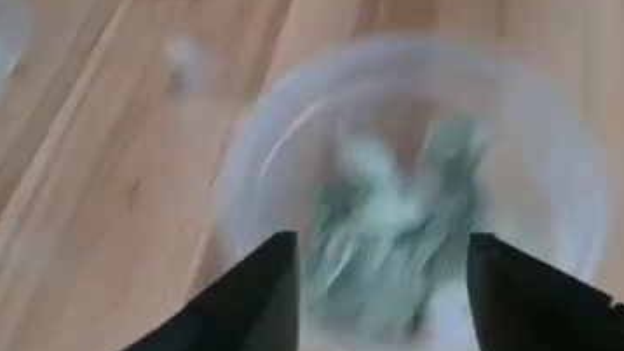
1. How far is the point at pixel <406, 219> from me, looking through this camera?
about 194 millimeters
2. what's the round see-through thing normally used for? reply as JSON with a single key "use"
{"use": "holding or storing small items or food"}
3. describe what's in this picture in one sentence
A blurry close-up of a round, clear container holding pale green and whitish items on a light wooden surface, with two dark gripper fingers at the bottom edge.
4. How far into the scene is the surface at <149, 219>, counting from the camera?
about 217 millimeters
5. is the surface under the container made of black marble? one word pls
Wood
